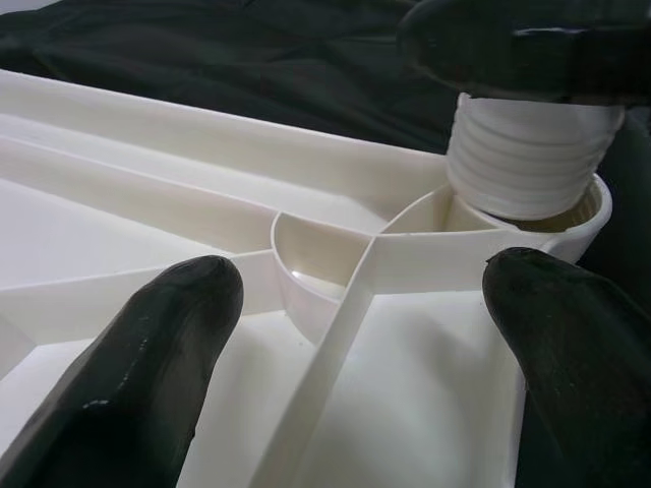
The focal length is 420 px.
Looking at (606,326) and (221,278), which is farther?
(221,278)

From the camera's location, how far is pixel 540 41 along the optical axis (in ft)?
0.245

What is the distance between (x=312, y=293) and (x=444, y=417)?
61mm

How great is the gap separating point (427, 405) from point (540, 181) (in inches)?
3.07

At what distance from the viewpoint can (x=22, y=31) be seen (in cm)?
40.3

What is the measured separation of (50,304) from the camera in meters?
0.161

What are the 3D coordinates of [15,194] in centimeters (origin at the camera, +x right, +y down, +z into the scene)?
(-19.0, -3.0, 25.2)

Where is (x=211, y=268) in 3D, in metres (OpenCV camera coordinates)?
(-0.025, 0.005, 0.088)

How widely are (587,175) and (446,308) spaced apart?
0.067 m

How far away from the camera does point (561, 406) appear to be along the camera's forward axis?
0.233 feet

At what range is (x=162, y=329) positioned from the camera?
6.6 cm

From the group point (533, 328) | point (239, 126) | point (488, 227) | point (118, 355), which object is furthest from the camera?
point (239, 126)

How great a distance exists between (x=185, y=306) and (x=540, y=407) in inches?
2.62

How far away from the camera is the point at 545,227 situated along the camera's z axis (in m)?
0.143

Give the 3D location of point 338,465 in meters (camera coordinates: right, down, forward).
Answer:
(0.003, 0.067, 0.125)

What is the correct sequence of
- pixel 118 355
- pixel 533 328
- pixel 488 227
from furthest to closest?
pixel 488 227, pixel 533 328, pixel 118 355

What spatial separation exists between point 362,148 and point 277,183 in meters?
0.061

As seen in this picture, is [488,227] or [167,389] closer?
[167,389]

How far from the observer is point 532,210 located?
0.422 feet

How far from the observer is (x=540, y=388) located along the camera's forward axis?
0.077 metres

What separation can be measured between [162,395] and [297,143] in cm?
17.5

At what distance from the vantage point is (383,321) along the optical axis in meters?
0.158

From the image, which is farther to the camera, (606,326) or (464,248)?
(464,248)
